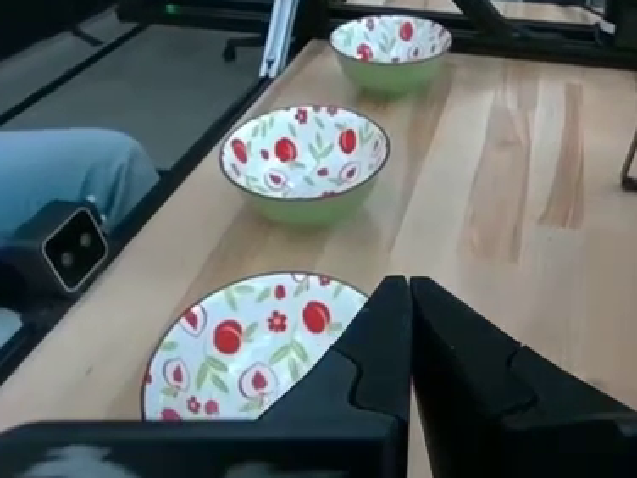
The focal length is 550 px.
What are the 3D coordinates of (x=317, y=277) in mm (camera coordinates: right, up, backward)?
(0, -20, -299)

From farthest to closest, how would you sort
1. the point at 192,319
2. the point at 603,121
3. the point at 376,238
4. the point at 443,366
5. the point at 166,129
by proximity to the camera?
the point at 166,129
the point at 603,121
the point at 376,238
the point at 192,319
the point at 443,366

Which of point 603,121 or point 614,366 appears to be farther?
point 603,121

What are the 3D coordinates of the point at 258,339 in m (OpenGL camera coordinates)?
(-0.032, -0.055, -0.310)

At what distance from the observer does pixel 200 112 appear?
7.445 feet

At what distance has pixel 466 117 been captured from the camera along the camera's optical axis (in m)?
0.514

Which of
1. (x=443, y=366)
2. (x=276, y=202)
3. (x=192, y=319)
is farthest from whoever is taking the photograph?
(x=276, y=202)

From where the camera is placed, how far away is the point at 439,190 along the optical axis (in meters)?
0.434

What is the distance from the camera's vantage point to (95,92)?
248.7cm

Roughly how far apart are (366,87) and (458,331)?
47.9 cm

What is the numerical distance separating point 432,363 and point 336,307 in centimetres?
21.7

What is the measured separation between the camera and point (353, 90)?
1.867 feet

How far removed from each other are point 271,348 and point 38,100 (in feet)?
8.292

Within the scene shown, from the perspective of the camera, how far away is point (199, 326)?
0.953 feet

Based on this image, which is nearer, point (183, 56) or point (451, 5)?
point (451, 5)

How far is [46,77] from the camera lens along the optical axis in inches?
104.02

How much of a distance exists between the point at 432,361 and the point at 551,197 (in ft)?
1.243

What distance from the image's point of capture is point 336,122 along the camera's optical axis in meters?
0.435

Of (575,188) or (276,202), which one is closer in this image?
(276,202)

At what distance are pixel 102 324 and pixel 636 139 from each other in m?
0.398

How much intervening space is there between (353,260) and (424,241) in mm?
54

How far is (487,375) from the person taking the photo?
6.6cm

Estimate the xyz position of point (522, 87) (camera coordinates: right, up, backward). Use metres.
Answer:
(0.214, 0.158, -0.552)
